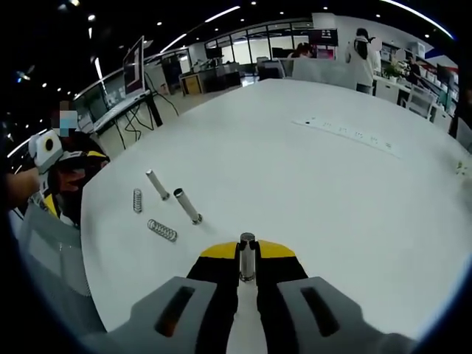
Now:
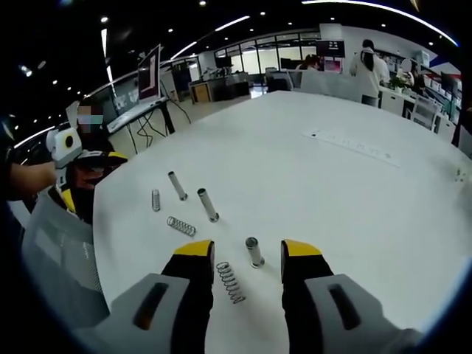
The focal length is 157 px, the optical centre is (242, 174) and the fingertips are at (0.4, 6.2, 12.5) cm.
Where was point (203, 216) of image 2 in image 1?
[185, 218]
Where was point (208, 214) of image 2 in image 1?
[190, 216]
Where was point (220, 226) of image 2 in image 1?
[203, 228]
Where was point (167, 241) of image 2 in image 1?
[149, 246]
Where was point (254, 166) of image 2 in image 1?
[242, 159]
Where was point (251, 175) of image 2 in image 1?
[239, 169]
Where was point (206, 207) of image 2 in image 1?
[186, 209]
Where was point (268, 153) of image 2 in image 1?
[258, 144]
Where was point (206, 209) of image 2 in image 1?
[186, 210]
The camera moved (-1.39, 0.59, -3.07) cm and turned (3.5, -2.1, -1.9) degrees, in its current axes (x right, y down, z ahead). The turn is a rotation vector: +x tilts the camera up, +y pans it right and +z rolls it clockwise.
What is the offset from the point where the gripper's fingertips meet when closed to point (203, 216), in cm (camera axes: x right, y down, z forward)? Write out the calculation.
Same point in image 1: (185, 218)
Lens distortion: too large to triangulate
Depth by eye: about 23.7 cm
Right of the camera: about -6.2 cm
Down from the camera: about 6.6 cm
From the fingertips = (right, down, depth) - fingertips = (-6.2, 6.6, 23.7) - (0.4, 6.2, 12.5) = (-6.6, 0.4, 11.2) cm
Between the fingers? no
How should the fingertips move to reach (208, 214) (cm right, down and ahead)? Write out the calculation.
Same point in image 1: (190, 216)
Lens distortion: too large to triangulate
Depth by eye: about 22.1 cm
Right of the camera: about -5.0 cm
Down from the camera: about 5.9 cm
From the fingertips = (right, down, depth) - fingertips = (-5.0, 5.9, 22.1) - (0.4, 6.2, 12.5) = (-5.4, -0.3, 9.6) cm
Between the fingers? no
